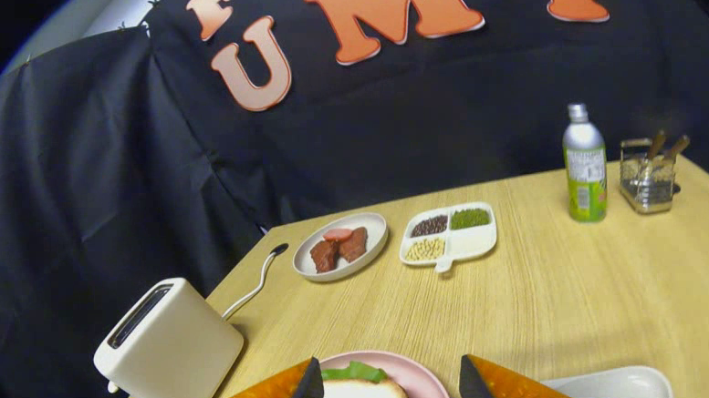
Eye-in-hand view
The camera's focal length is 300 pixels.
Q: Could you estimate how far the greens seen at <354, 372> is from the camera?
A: 258 millimeters
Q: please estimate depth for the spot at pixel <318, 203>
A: 1034 millimeters
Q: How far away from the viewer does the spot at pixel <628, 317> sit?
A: 187 millimeters
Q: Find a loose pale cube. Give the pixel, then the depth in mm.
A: loose pale cube not visible
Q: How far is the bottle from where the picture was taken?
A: 310 millimeters
